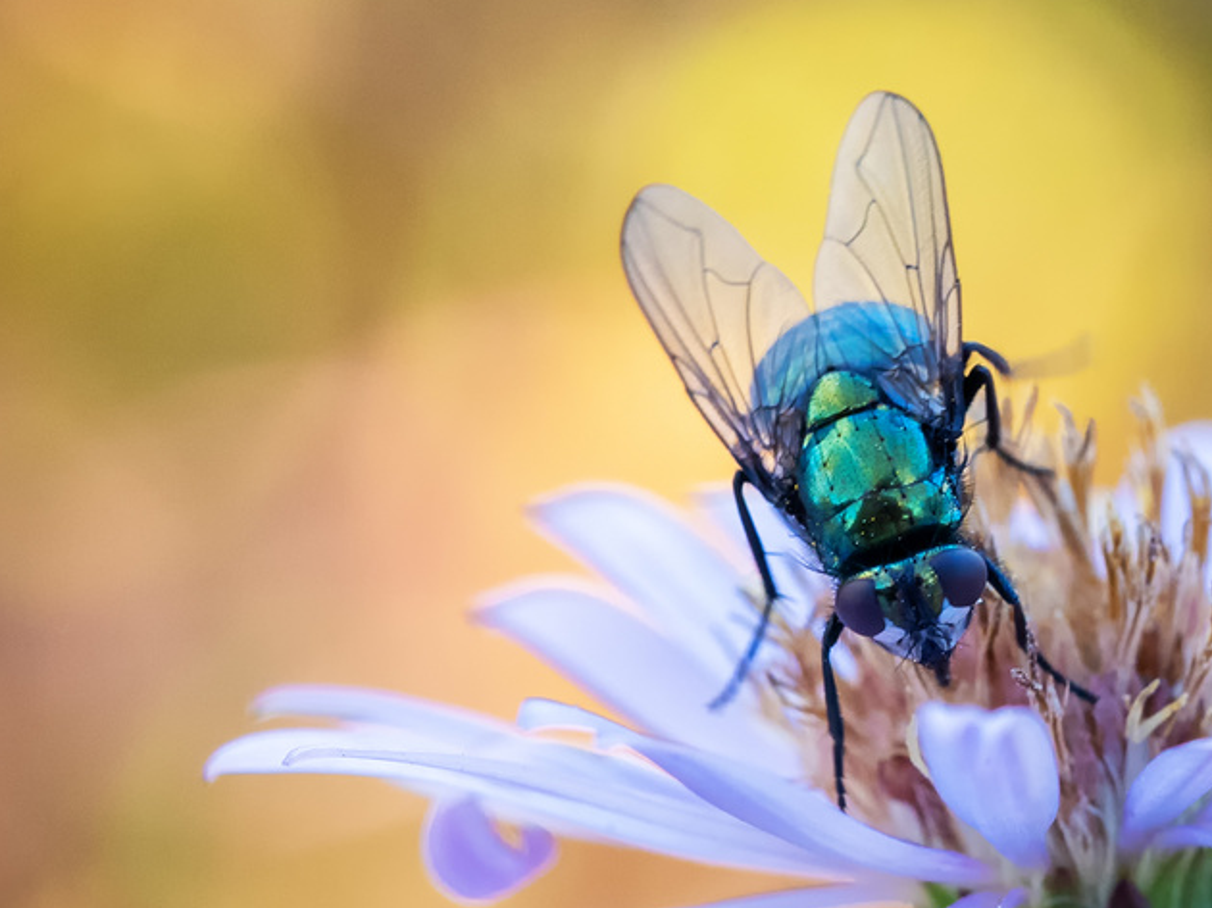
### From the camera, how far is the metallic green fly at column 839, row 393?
Roughly 2.5 inches.

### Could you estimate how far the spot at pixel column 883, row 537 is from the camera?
Roughly 2.3 inches.

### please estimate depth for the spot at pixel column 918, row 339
Roughly 2.5 inches.

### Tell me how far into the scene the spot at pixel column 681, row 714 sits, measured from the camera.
Roughly 2.5 inches.

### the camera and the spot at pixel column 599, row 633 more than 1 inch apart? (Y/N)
Y.

